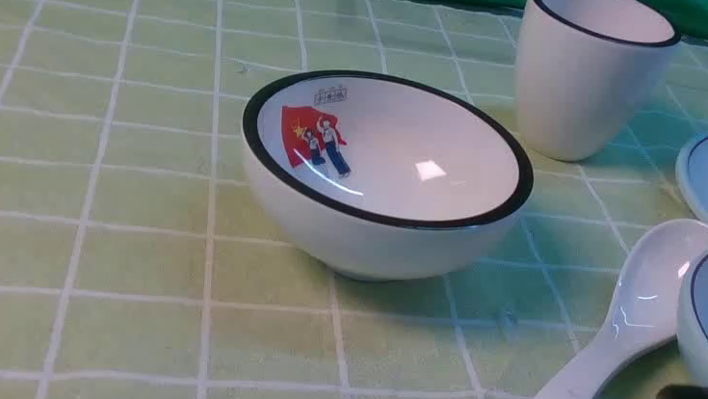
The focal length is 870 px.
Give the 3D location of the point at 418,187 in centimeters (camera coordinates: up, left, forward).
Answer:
(0.5, -2.8, 38.2)

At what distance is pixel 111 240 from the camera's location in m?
0.343

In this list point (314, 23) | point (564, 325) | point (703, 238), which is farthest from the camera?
point (314, 23)

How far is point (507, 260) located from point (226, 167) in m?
0.133

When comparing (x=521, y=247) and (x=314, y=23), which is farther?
(x=314, y=23)

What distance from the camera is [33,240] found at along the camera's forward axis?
33.4cm

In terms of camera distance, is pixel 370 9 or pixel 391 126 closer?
pixel 391 126

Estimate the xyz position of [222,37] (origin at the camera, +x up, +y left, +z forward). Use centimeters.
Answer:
(9.3, 7.5, 50.6)

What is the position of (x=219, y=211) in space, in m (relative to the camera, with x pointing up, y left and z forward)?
(-0.005, 0.057, 0.371)

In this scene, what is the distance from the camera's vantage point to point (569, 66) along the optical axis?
417 mm

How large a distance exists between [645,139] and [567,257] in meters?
0.151

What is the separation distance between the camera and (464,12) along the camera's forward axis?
61.1 cm

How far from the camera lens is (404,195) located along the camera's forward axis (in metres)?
0.382

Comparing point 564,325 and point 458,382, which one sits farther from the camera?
point 564,325

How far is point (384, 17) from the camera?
574 millimetres

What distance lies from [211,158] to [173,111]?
1.72 inches

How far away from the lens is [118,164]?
0.386 m

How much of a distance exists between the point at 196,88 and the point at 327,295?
163 mm

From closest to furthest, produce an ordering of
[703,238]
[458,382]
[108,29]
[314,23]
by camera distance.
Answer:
[458,382], [703,238], [108,29], [314,23]

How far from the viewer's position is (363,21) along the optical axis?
0.562 metres

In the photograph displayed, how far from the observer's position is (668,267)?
39.2 centimetres

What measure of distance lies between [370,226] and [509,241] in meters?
0.122

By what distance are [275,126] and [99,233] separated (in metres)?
0.081
